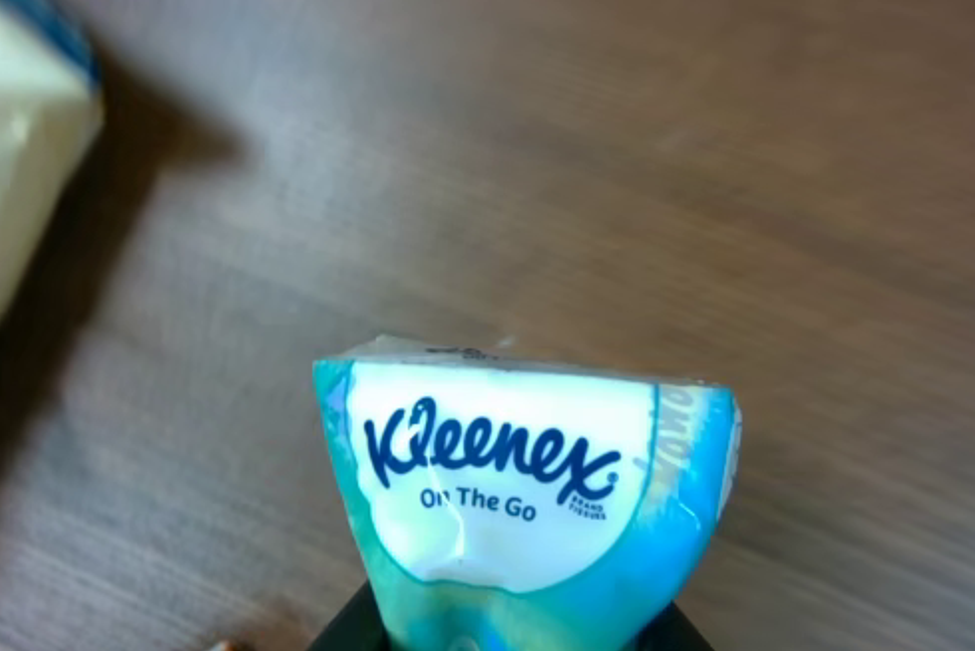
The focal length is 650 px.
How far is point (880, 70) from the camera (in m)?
0.144
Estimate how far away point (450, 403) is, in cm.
7.3
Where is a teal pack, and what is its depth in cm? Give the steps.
Pixel: (534, 474)
Edges: (349, 518), (695, 562)
Apparent size = √((695 − 349)² + (562 − 518)²) = 349 px
Real size ≈ 4.0 cm
Depth = focal length × real size / apparent size = 650 × 4.0 / 349 = 7.4 cm
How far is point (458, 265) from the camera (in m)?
0.157
